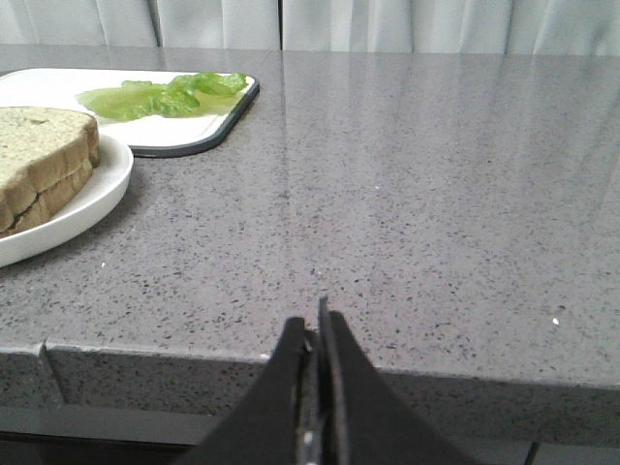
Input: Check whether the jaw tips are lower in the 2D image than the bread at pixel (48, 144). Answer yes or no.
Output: Yes.
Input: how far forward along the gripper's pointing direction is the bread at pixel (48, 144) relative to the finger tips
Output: That'd be 7.7 inches.
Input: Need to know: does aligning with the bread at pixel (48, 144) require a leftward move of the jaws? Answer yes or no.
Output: Yes
